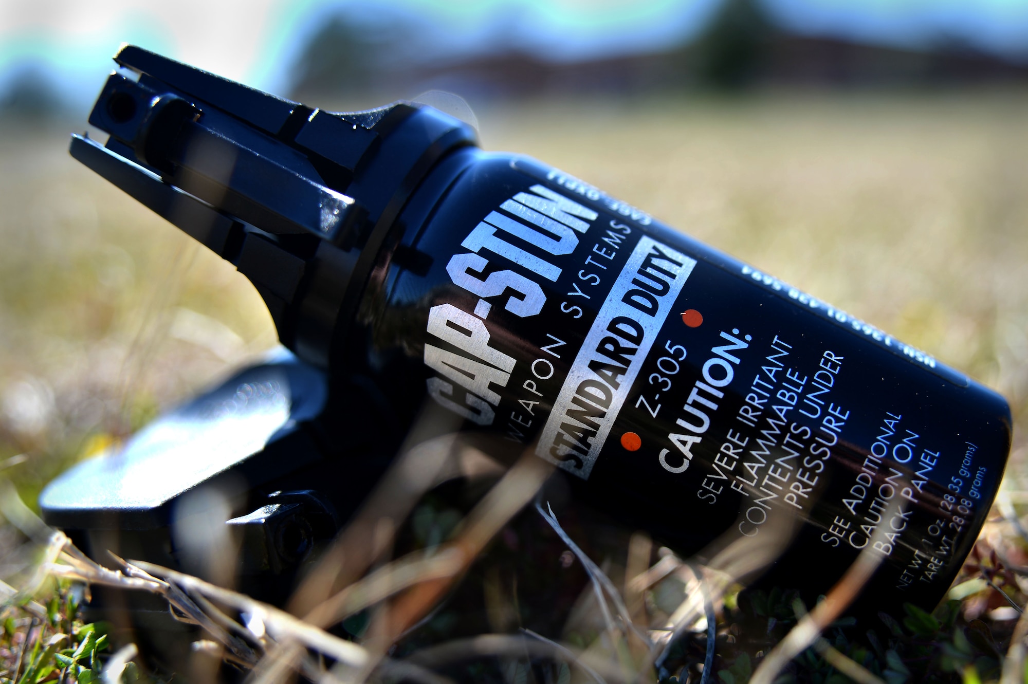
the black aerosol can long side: 0.118m
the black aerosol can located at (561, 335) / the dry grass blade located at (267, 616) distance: 0.044m
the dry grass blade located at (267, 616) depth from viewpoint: 0.088m
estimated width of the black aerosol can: 0.032m
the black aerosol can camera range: 0.103m
